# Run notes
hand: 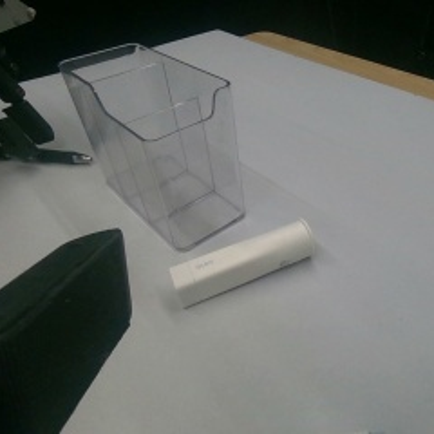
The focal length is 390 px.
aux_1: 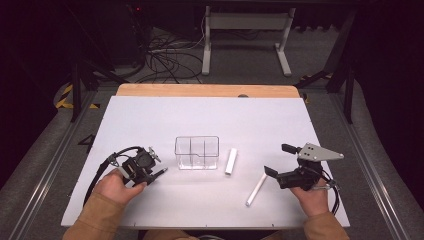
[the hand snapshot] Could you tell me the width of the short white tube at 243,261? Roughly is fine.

1 inch

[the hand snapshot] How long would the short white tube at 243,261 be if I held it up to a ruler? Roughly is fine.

4 inches

